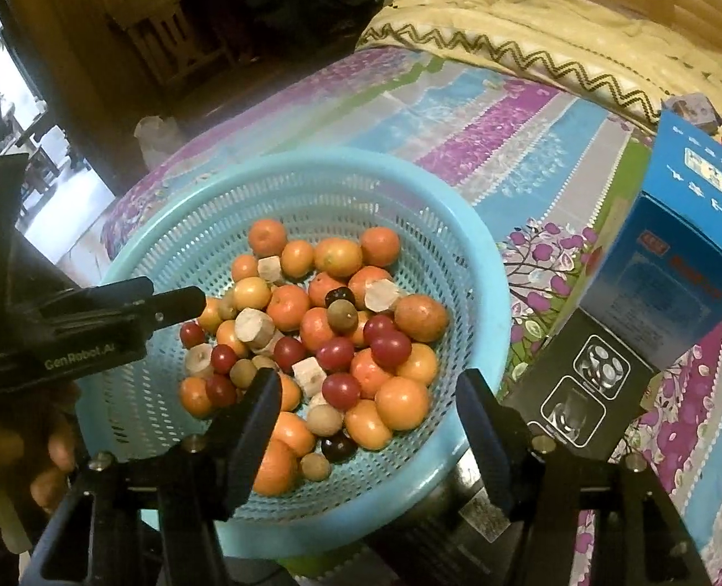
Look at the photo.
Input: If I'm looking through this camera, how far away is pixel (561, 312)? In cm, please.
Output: 28.0 cm
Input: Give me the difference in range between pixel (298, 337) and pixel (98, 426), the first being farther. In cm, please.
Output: 13.5 cm
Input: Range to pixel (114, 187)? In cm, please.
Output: 138.5 cm
